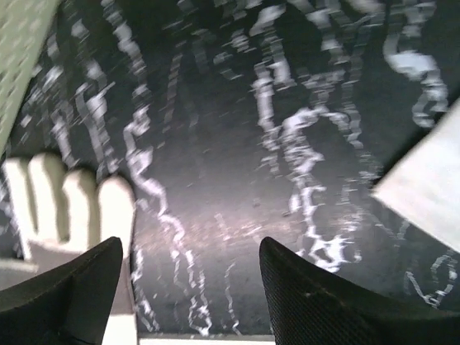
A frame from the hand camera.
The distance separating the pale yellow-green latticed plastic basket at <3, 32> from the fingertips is 21.1 cm.
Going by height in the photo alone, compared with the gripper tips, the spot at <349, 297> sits lower.
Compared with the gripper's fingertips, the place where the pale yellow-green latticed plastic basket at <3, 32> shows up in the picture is higher.
